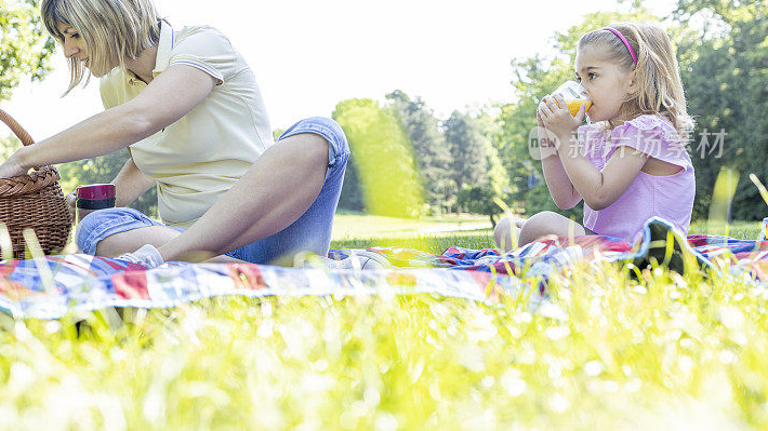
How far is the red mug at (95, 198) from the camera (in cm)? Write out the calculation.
Opposite edges: (75, 198), (115, 195)
Actual size ≈ 14.9 cm
Apparent size = √((115 - 75)² + (198 - 195)²) = 40 px
Focal length ≈ 710 px
Distance = focal length × actual size / apparent size = 710 × 14.9 / 40 = 264.5 cm
